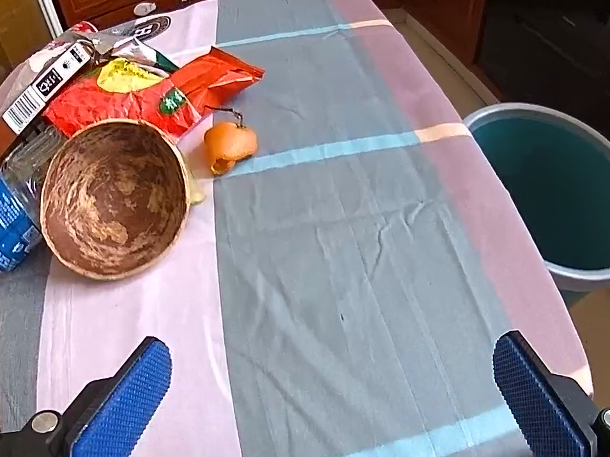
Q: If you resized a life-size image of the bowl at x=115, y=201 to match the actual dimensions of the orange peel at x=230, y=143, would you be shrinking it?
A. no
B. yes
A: B. yes
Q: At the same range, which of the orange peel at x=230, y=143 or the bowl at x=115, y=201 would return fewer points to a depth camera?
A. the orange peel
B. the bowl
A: A. the orange peel
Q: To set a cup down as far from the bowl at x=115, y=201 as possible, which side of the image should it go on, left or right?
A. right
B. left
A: A. right
